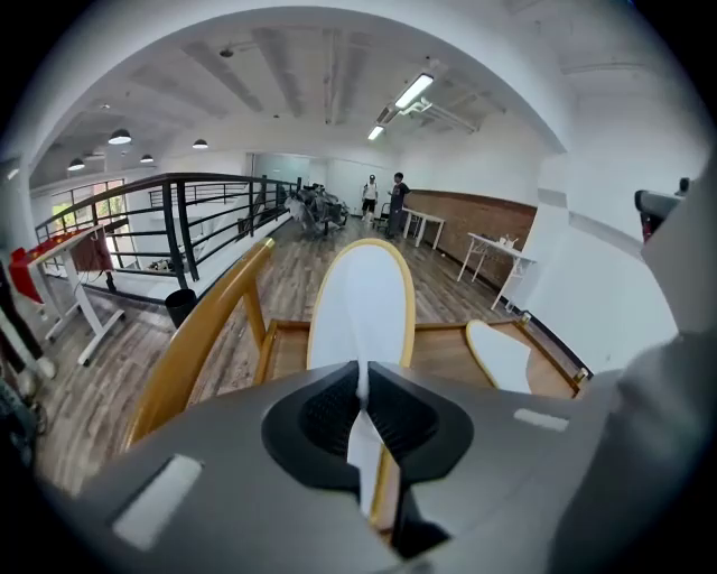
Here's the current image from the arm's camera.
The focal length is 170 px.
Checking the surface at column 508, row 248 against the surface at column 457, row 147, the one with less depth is the surface at column 508, row 248.
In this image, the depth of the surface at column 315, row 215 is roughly 3.84 m.
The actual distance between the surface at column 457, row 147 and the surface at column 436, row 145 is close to 0.87 m.
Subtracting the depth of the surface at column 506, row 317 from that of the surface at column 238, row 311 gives -0.54 m.
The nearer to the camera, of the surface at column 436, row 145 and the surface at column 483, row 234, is the surface at column 483, row 234.
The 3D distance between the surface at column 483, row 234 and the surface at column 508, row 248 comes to 0.48 m.
